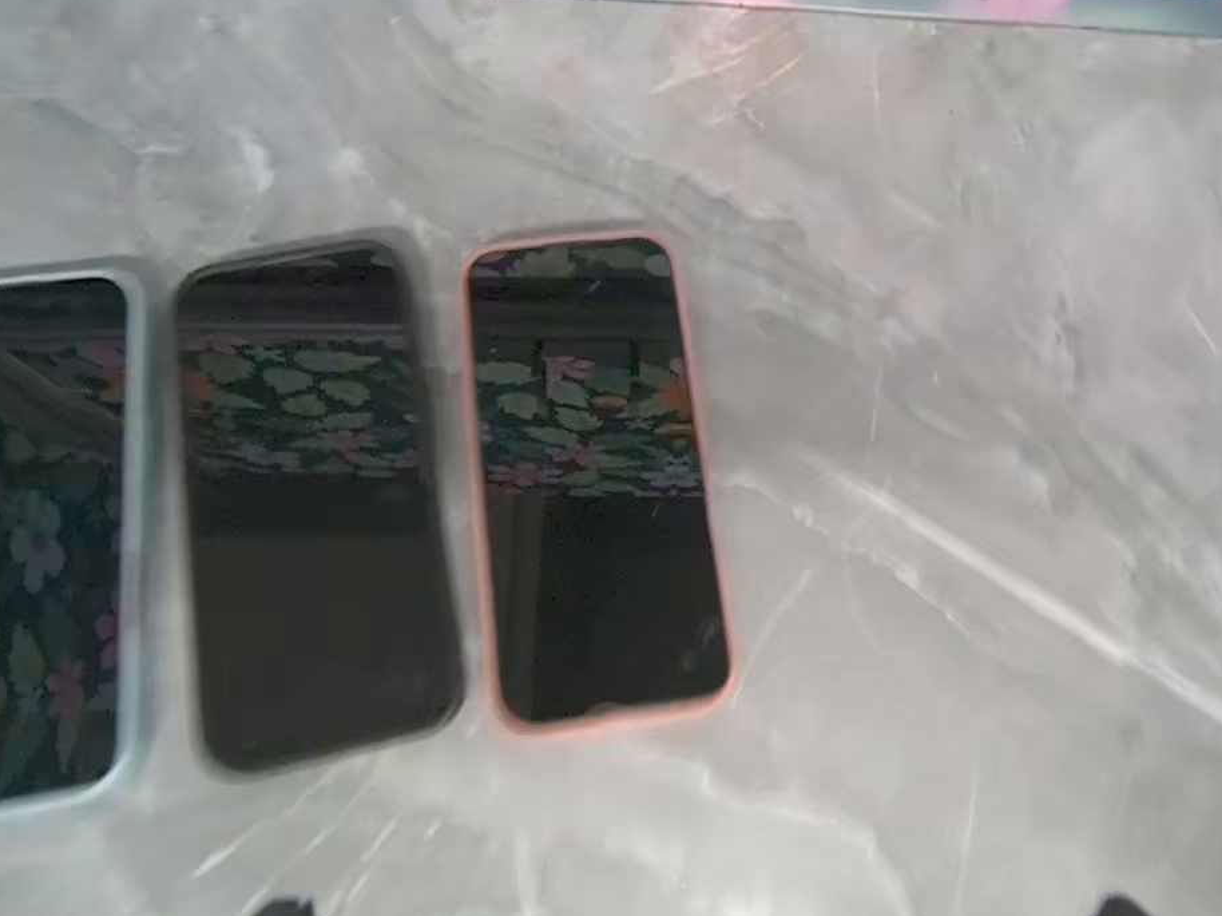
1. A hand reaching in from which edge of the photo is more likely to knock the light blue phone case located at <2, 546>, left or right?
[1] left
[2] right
1
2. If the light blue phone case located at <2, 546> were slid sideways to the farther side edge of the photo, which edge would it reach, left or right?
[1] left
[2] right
2
